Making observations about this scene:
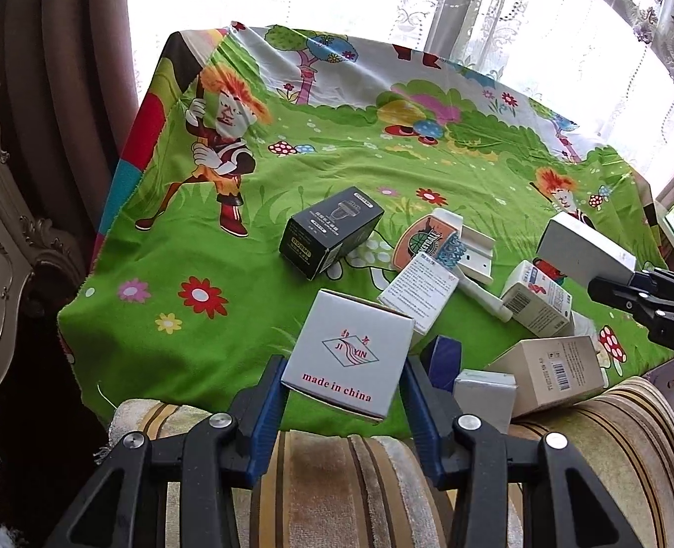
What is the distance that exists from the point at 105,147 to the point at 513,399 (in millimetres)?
628

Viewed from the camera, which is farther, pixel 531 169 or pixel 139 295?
pixel 531 169

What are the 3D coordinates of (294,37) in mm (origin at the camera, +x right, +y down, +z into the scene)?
(-79, -425, 426)

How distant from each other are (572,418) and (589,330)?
11.1 centimetres

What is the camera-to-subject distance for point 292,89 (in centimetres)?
41.7

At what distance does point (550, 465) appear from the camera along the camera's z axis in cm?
5.1

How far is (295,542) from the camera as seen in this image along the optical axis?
84 mm

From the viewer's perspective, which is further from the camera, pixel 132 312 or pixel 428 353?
pixel 428 353

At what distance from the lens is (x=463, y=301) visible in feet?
0.858

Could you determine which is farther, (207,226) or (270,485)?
(207,226)

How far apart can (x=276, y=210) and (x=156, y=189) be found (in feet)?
0.398

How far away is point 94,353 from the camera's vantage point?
0.151m

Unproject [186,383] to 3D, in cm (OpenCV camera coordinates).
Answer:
(-9.2, 6.6, 16.2)

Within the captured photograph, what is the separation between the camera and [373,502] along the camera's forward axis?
103 millimetres

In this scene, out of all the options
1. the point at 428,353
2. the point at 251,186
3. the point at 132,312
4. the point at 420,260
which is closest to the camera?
the point at 132,312

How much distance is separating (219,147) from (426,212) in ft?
0.813

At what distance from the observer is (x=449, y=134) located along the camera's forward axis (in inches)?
18.98

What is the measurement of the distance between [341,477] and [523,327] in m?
0.232

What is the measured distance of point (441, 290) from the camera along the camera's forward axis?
21.1cm

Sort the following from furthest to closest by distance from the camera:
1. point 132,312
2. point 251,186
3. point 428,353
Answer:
1. point 251,186
2. point 428,353
3. point 132,312

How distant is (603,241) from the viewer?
0.170m

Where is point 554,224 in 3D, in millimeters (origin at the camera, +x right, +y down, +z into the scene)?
(165, -39, 188)

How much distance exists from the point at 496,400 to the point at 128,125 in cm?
60.6
